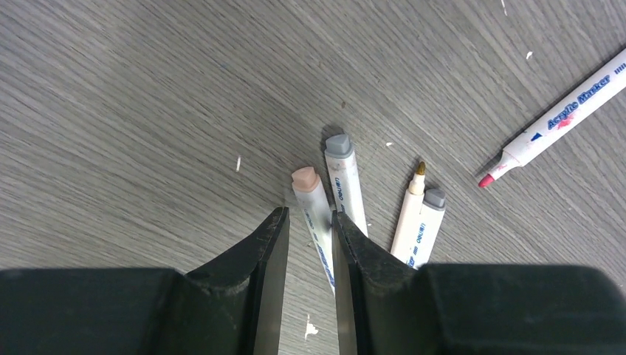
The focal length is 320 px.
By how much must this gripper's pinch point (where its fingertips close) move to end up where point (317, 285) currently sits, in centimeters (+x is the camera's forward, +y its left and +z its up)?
(3.3, -0.5, -4.3)

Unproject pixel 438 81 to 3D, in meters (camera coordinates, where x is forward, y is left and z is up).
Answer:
(0.140, -0.055, 0.043)

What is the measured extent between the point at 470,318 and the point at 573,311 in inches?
0.41

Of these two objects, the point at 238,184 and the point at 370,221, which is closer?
the point at 238,184

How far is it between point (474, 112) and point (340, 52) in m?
0.071

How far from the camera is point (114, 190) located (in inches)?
5.36

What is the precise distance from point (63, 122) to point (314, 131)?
0.322 ft

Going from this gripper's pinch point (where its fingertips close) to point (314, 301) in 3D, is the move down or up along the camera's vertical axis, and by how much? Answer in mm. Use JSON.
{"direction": "down", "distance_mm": 54}

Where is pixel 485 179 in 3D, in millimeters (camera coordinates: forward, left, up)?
(162, -88, 0)

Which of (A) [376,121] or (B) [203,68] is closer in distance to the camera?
(B) [203,68]

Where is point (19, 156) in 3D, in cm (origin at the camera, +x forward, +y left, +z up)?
(12.3, 11.4, 0.9)

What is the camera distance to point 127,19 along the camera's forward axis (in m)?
0.109

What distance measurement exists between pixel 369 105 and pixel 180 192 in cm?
9.2

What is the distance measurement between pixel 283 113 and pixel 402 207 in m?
0.078

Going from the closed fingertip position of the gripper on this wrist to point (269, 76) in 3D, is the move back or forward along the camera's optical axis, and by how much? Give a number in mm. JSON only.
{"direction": "back", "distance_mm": 23}

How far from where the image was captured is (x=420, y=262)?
17.6 centimetres

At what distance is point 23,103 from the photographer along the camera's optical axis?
0.115 metres

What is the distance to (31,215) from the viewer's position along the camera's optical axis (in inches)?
5.31

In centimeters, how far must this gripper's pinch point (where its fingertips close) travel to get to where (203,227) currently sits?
5.0

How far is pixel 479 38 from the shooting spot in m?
0.134

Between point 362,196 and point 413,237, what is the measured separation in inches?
1.41

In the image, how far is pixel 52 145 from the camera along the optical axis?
0.123 meters

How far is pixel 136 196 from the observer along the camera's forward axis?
13.9 cm

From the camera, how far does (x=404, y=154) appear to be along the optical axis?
6.03 inches
